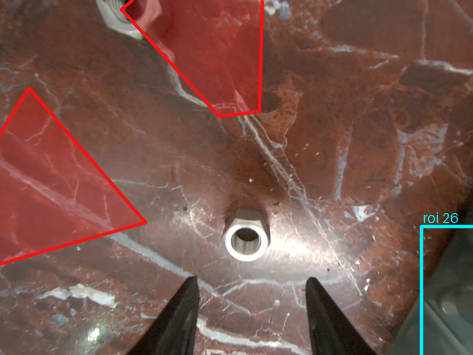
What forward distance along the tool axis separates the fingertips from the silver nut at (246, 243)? about 29 mm
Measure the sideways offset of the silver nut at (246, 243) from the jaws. left: 3 mm
